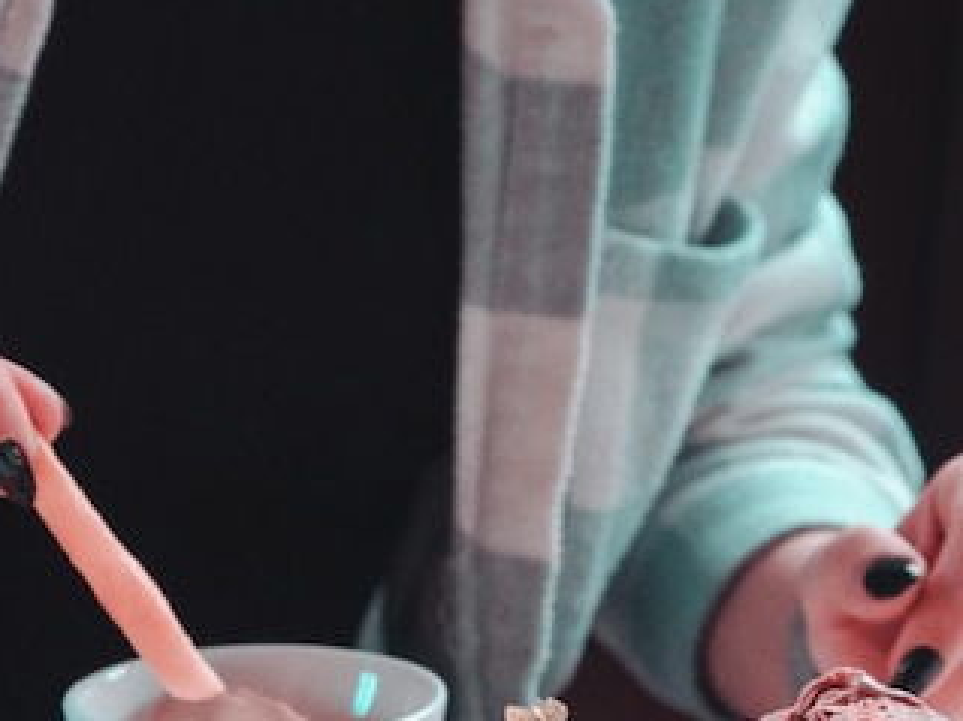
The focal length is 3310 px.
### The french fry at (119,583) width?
1.2cm

